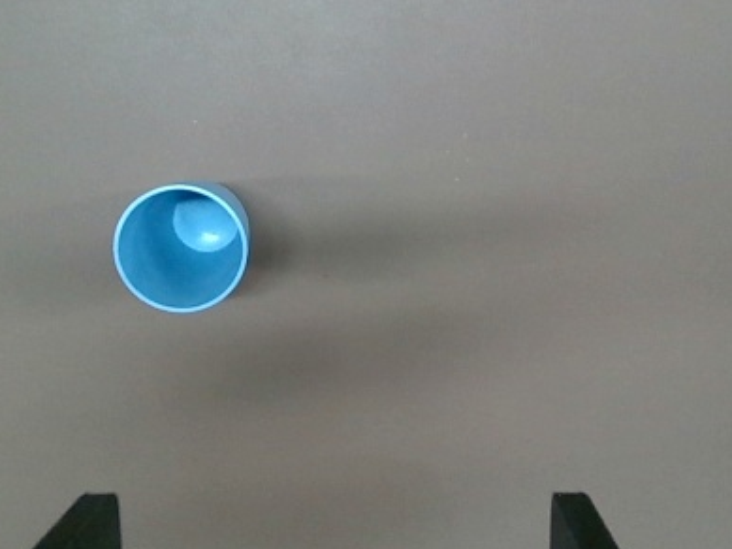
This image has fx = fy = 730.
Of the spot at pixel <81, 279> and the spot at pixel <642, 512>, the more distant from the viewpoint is the spot at pixel <642, 512>.
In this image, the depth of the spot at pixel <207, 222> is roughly 525 mm.
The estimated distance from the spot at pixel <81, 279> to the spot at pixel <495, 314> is 310 mm.
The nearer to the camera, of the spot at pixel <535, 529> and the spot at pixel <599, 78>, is the spot at pixel <599, 78>.
